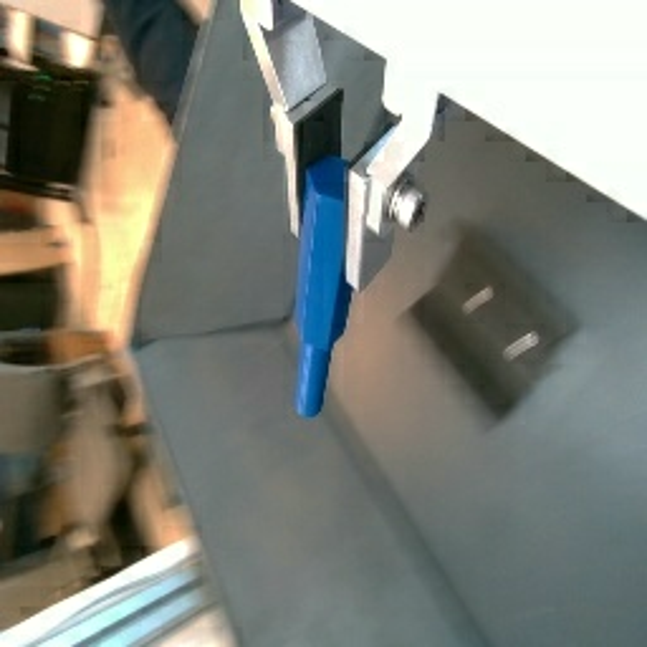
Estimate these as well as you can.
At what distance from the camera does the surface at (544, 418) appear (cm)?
roughly 35.0 centimeters
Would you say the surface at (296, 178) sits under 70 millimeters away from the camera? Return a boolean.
false
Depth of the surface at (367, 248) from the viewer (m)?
roughly 0.125 meters
